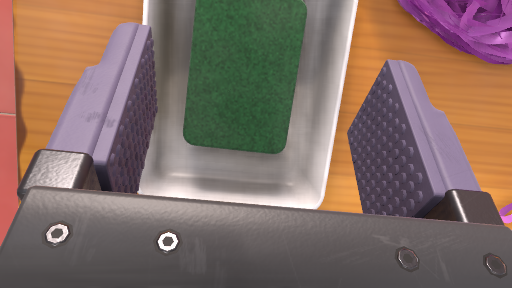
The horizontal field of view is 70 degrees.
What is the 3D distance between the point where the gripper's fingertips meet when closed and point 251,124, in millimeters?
96

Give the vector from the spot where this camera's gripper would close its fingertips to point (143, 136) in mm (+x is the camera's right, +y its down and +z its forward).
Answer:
(-37, 18, -17)

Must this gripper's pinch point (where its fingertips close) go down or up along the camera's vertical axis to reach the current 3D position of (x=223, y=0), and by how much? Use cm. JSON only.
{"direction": "up", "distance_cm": 6.1}

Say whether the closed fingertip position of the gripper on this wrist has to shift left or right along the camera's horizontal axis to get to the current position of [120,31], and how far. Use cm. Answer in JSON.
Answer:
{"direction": "left", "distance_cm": 4.2}

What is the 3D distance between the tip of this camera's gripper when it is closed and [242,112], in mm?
94

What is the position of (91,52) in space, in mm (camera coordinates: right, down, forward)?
(-108, -60, 240)

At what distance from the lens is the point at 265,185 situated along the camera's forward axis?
0.265 m

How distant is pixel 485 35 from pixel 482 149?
0.296 feet

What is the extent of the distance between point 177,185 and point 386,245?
19.5 cm

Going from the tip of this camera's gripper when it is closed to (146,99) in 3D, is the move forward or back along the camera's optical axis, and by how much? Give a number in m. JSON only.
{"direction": "back", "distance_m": 0.018}

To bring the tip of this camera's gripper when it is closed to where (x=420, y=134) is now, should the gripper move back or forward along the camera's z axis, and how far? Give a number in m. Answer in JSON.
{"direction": "back", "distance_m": 0.030}

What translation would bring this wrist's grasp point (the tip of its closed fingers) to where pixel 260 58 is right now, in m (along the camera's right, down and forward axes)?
(0.000, -0.030, 0.087)

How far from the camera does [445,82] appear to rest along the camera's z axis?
0.269m

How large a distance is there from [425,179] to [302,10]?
150mm

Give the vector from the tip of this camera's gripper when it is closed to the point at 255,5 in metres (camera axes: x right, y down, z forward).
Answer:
(-0.003, -0.059, 0.080)

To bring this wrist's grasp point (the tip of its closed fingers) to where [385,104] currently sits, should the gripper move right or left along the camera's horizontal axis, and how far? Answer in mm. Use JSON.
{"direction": "right", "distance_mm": 39}

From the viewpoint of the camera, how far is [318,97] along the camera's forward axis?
0.821ft

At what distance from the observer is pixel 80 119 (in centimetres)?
8.3

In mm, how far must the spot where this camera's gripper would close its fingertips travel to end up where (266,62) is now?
92

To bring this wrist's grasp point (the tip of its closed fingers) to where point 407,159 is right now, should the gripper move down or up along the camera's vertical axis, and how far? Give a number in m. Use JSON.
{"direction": "down", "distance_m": 0.025}
